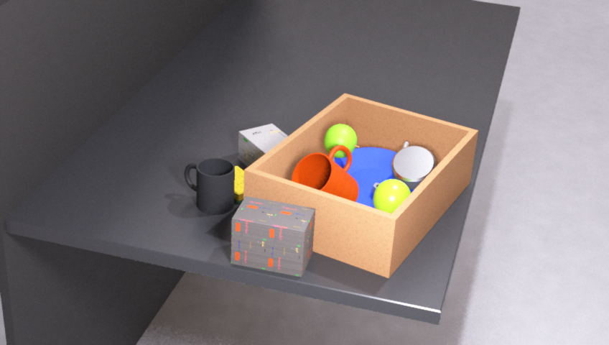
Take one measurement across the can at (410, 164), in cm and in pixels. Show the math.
Real size ≈ 8.5 cm
Opposite edges: (397, 179), (426, 148)
Size in pixels = √((426 - 397)² + (179 - 148)²) = 42 px
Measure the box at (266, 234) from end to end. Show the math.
Real size ≈ 14.5 cm
Opposite edges: (231, 229), (313, 243)
Size in pixels = √((313 - 231)² + (243 - 229)²) = 83 px
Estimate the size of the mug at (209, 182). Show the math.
Real size ≈ 10.7 cm
Opposite edges: (209, 158), (209, 213)
Size in pixels = 213 - 158 = 55 px
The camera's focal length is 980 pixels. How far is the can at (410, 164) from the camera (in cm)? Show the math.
Depth = focal length · real size / size in pixels = 980 · 8.5 / 42 = 198.3 cm
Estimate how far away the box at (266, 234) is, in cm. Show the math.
Depth = focal length · real size / size in pixels = 980 · 14.5 / 83 = 171.2 cm
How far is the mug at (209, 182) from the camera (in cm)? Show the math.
Depth = focal length · real size / size in pixels = 980 · 10.7 / 55 = 190.7 cm
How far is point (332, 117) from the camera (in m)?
2.013
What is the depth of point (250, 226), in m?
1.663
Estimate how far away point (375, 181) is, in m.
1.918
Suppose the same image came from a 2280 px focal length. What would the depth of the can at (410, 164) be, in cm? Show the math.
Depth = focal length · real size / size in pixels = 2280 · 8.5 / 42 = 461.4 cm
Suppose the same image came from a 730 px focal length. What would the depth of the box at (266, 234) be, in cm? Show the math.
Depth = focal length · real size / size in pixels = 730 · 14.5 / 83 = 127.5 cm
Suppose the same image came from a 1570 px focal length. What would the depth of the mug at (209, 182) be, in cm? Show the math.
Depth = focal length · real size / size in pixels = 1570 · 10.7 / 55 = 305.4 cm
